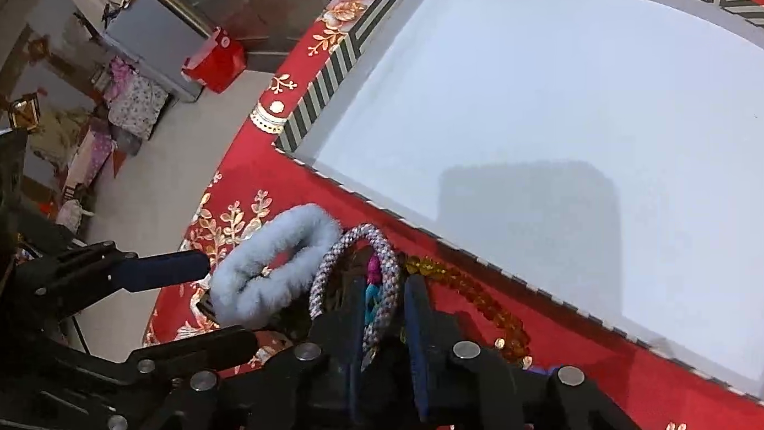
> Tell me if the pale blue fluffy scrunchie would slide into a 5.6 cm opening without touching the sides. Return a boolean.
True
